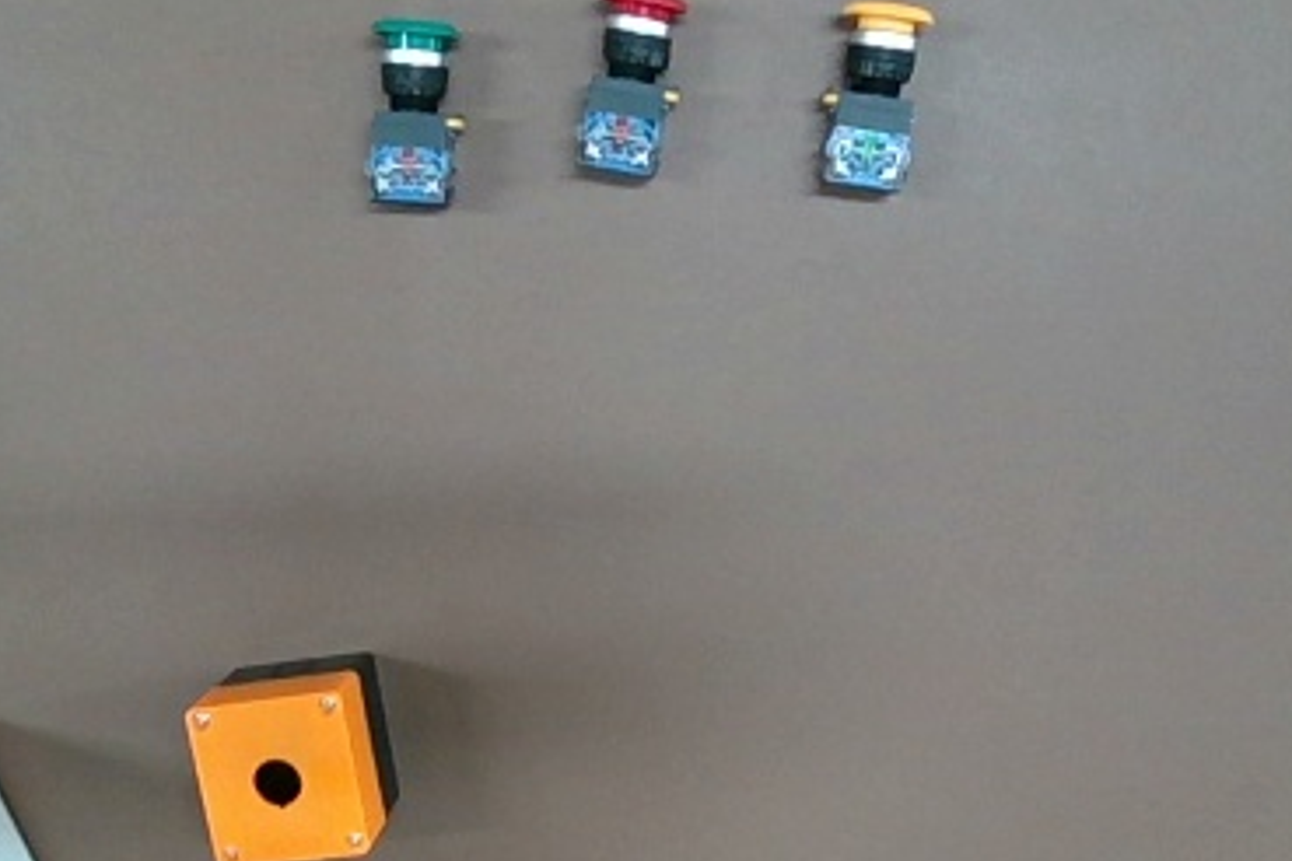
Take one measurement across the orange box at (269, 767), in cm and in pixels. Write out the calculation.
Actual span ≈ 8.6 cm
Edges: (199, 779), (389, 748)
Span in pixels = √((389 - 199)² + (779 - 748)²) = 193 px
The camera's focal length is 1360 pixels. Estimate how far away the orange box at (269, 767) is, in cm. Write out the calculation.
Distance = focal length · actual span / span in pixels = 1360 · 8.6 / 193 = 60.6 cm
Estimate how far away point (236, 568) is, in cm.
65.4
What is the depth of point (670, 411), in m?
0.631
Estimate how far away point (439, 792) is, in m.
0.671
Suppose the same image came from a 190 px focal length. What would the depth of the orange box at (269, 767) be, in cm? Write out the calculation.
Distance = focal length · actual span / span in pixels = 190 · 8.6 / 193 = 8.5 cm
